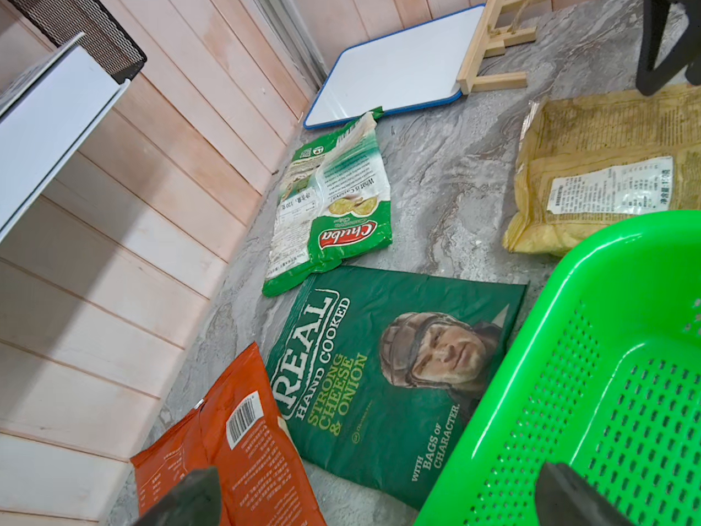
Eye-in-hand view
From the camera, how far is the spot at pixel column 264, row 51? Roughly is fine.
about 68 centimetres
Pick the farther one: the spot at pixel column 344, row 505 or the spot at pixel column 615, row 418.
the spot at pixel column 344, row 505
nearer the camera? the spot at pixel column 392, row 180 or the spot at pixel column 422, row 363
the spot at pixel column 422, row 363
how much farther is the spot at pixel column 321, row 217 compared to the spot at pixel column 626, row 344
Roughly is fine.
about 23 centimetres
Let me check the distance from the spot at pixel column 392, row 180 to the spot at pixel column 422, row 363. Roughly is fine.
about 25 centimetres
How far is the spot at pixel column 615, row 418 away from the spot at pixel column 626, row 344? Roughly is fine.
about 5 centimetres
